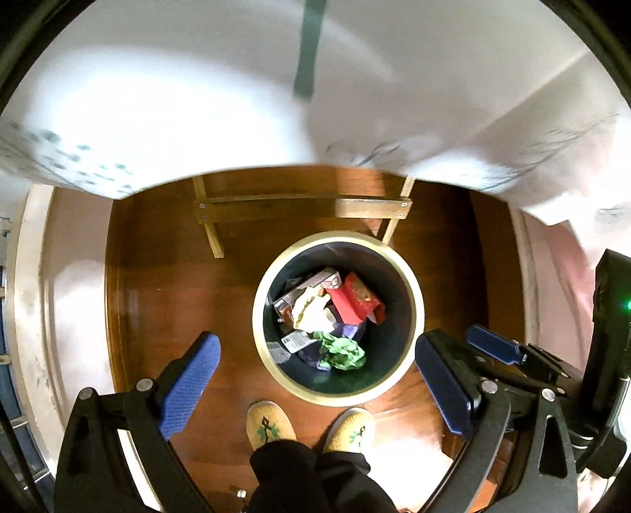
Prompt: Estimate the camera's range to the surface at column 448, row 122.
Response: 2.6 inches

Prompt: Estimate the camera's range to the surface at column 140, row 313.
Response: 18.6 inches

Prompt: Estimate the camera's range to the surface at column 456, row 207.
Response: 25.3 inches

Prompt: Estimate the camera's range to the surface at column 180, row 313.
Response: 19.4 inches

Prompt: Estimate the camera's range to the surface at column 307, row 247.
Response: 12.6 inches

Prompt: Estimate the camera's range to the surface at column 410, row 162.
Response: 4.0 inches

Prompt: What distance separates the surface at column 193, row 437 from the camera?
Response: 17.7 inches

